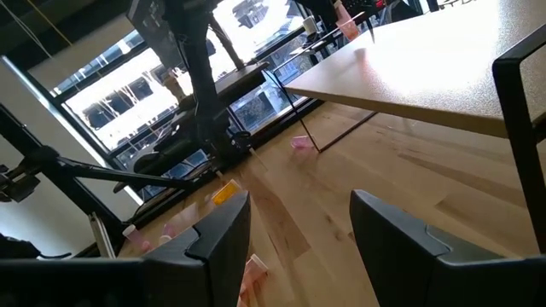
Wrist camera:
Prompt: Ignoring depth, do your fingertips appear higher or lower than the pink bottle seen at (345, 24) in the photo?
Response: The fingertips are lower in the photo.

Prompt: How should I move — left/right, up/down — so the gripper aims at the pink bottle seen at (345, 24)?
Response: 99 mm right and 96 mm up, roughly.

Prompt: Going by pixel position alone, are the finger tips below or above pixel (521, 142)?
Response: In the frame, the finger tips are below pixel (521, 142).

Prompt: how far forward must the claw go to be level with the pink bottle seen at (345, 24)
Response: It's 403 mm.

